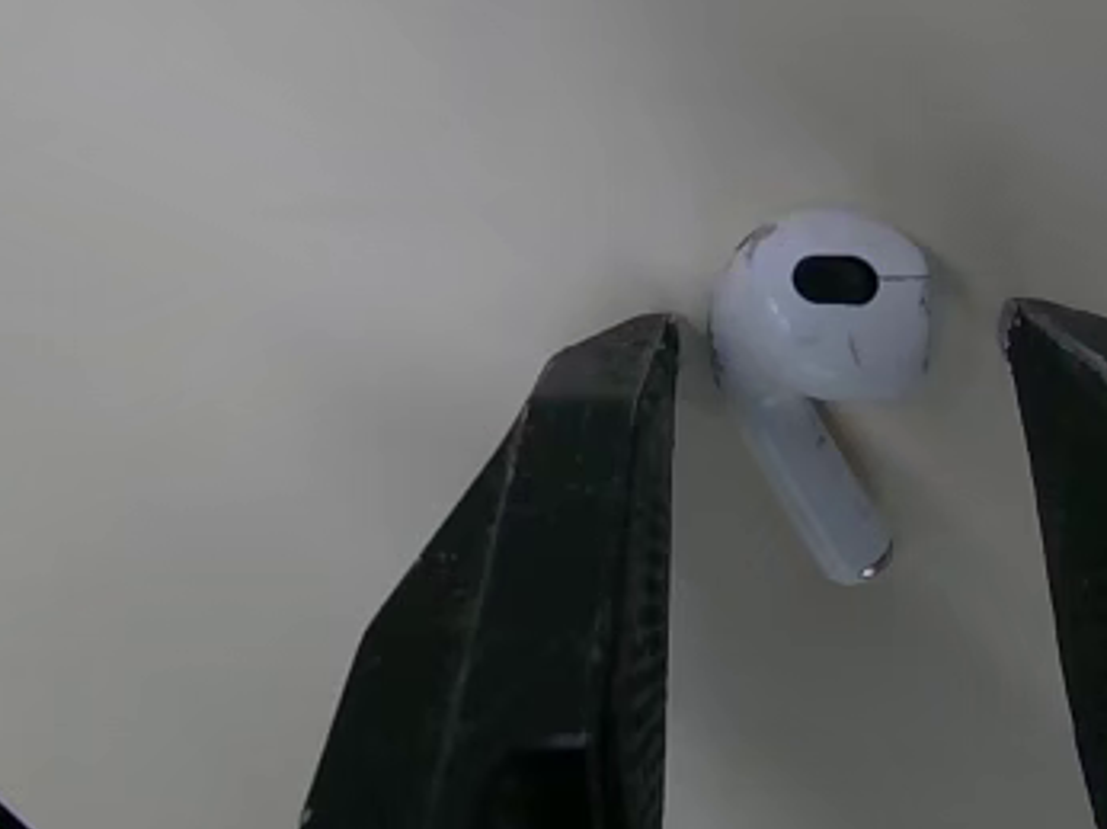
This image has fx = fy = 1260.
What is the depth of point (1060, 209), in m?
0.105
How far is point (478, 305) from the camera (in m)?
0.106
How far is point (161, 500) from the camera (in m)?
0.106
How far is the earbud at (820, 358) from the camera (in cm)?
10.4
